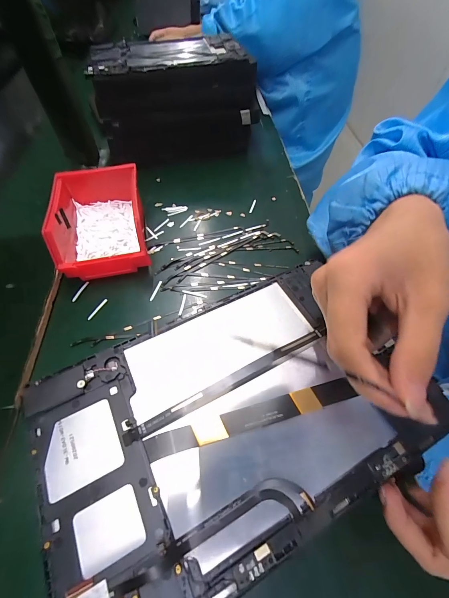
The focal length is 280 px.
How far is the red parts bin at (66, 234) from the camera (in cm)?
36.3
